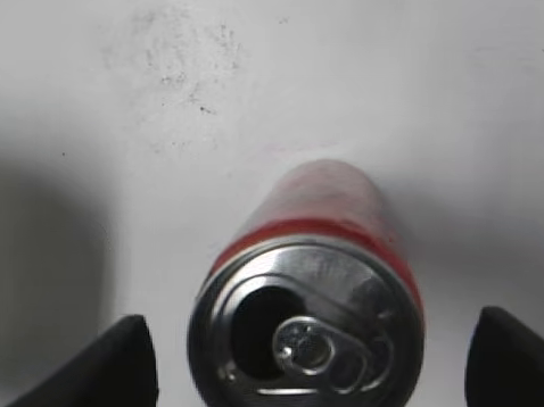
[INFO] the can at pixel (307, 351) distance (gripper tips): 0.006 m
